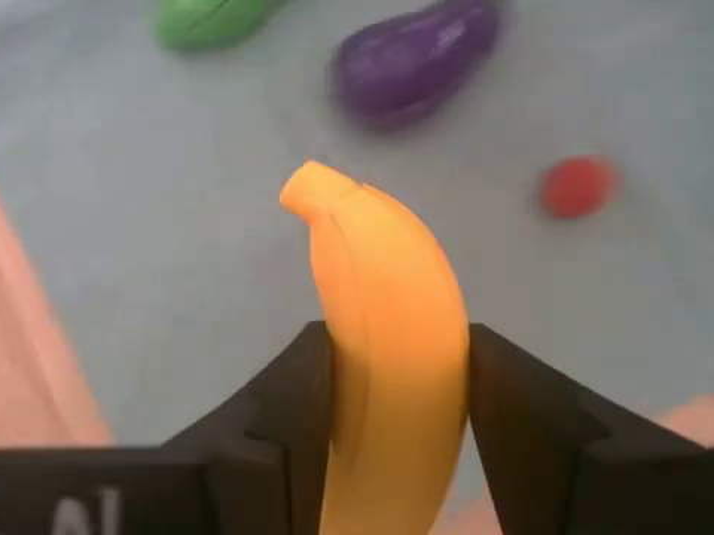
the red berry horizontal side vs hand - right
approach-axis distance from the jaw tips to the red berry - 3.0 inches
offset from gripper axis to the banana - left 0.2 inches; up 0.7 inches
